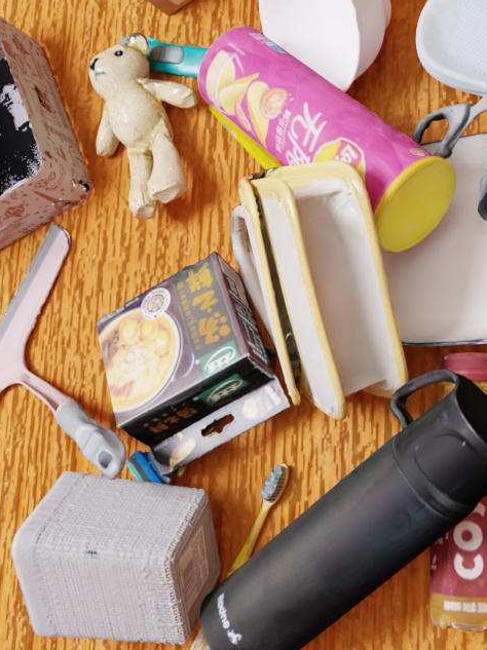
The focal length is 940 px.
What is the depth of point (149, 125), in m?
0.726
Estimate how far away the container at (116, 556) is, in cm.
66.2
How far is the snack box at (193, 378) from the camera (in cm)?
69.9
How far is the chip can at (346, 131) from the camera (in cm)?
67.3
